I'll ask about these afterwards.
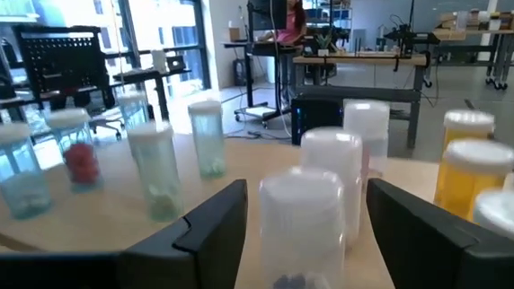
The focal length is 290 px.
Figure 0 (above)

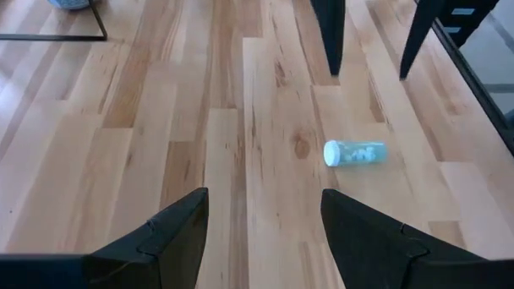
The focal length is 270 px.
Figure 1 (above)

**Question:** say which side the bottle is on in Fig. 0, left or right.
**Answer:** Left

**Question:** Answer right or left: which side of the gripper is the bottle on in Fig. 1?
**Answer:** Right

